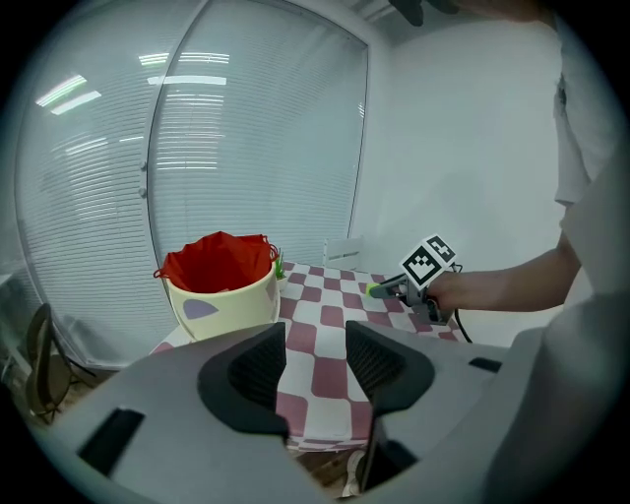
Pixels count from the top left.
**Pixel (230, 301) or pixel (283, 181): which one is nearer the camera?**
pixel (230, 301)

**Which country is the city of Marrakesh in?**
Marrakesh is in Morocco.

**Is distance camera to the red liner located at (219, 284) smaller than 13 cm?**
no

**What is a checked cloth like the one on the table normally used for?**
Covering and protecting a table

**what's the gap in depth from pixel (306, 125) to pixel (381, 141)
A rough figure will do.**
24 cm

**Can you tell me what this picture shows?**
A wide-angle view past dark gripper fingers shows a table with a checked cloth, a cream bucket with a red bag inside, and a person's arm holding a device with black-and-white square markers.

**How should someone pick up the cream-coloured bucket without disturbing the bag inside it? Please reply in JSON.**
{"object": "cream-coloured bucket", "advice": ["support it from both sides", "keep it upright", "avoid pulling on the bag inside"]}

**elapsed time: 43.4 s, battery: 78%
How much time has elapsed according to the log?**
43.4 s

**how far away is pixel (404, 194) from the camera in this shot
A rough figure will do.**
89 cm

